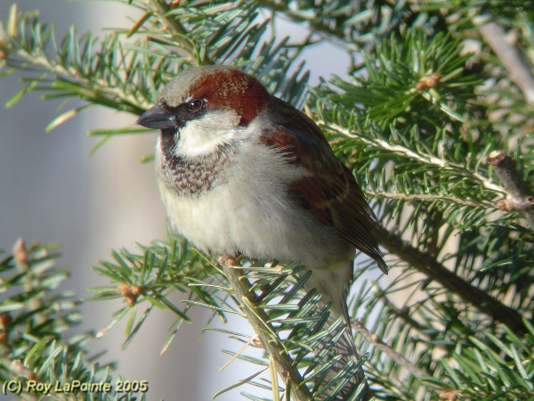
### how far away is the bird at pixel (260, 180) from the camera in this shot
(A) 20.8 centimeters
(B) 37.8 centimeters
(B) 37.8 centimeters

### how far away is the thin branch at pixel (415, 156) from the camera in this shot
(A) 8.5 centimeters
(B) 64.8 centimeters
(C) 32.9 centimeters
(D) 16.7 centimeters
(C) 32.9 centimeters

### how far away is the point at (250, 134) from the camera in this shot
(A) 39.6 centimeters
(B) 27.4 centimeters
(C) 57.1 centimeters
(A) 39.6 centimeters

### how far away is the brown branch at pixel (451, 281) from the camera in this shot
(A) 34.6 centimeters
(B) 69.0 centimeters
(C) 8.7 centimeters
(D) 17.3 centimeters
(A) 34.6 centimeters

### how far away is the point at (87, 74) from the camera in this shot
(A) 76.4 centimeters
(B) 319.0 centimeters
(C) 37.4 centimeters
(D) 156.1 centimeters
(C) 37.4 centimeters

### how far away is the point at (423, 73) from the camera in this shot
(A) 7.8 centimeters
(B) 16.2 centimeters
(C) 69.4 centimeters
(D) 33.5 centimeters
(D) 33.5 centimeters

